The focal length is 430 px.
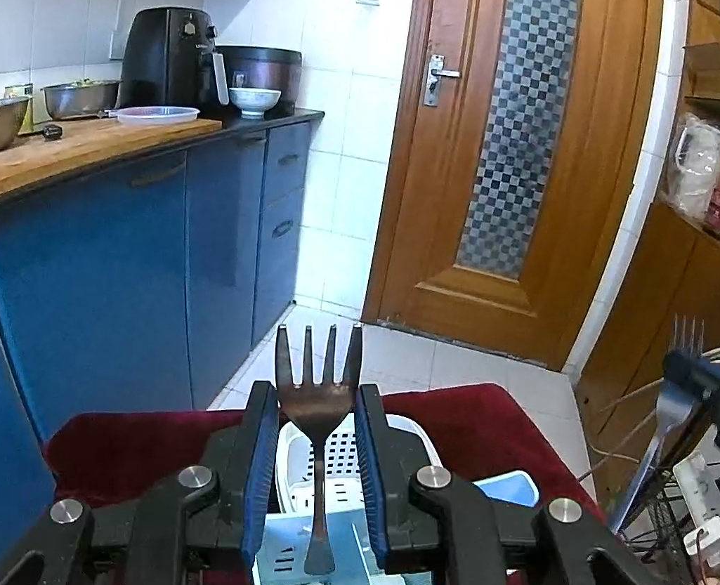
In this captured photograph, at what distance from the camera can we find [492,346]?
5.540 ft

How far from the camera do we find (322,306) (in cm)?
180.4

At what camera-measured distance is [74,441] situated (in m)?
0.379

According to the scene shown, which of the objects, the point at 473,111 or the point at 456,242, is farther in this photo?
the point at 456,242

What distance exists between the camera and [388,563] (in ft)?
0.224

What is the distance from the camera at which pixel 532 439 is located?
509 millimetres

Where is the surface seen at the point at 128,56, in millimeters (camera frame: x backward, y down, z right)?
(-878, -617, -587)

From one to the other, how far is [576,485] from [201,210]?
85.8 centimetres

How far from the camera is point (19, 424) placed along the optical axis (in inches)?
18.15

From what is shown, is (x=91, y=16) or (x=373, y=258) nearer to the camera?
(x=91, y=16)

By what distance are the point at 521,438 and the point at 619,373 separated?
945mm

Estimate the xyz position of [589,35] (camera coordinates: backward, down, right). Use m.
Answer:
(-1.111, -0.850, 0.797)

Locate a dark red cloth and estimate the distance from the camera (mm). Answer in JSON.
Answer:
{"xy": [112, 451], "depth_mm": 384}

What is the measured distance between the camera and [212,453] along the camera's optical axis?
8.7cm

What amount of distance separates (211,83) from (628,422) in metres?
1.501

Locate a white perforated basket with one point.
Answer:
[344, 444]

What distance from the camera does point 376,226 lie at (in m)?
1.605

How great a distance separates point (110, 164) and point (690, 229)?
135.1 cm

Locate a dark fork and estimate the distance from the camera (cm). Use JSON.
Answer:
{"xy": [318, 406], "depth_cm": 12.0}

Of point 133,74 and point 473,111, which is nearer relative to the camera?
point 133,74
